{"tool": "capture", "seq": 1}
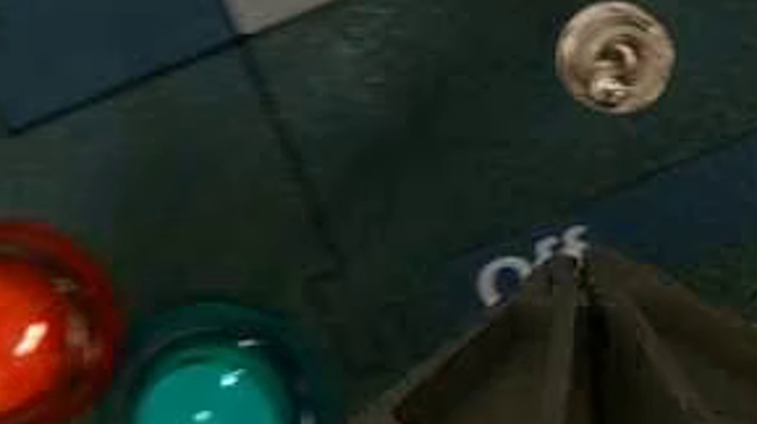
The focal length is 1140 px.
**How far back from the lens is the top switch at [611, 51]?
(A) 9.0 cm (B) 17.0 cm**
B

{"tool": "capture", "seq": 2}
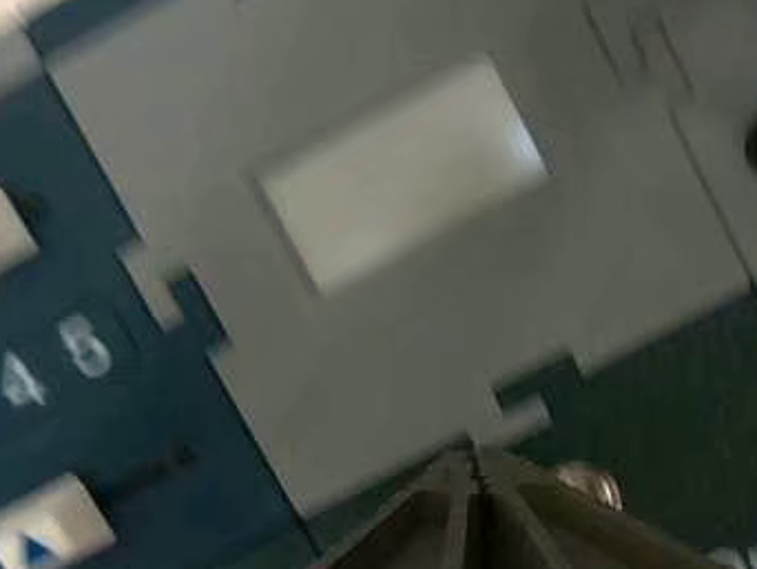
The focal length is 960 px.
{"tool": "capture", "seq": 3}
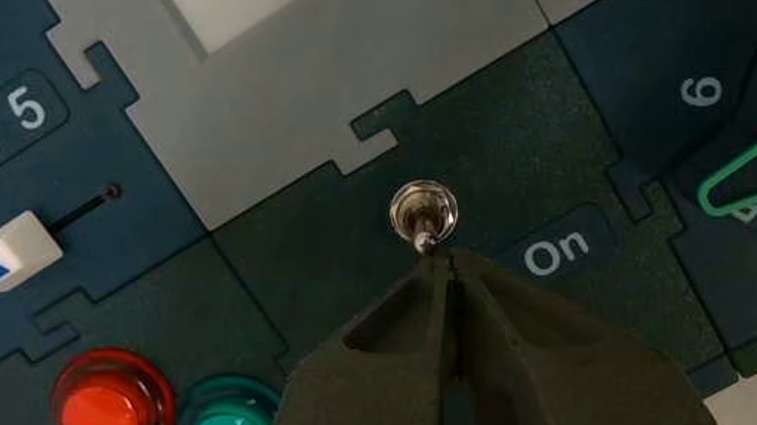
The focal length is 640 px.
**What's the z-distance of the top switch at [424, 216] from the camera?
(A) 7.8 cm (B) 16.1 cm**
B

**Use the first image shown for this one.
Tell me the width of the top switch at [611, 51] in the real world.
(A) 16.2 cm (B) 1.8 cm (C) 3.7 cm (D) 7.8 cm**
B

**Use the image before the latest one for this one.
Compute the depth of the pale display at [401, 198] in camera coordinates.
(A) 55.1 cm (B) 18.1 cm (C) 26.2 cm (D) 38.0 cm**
B

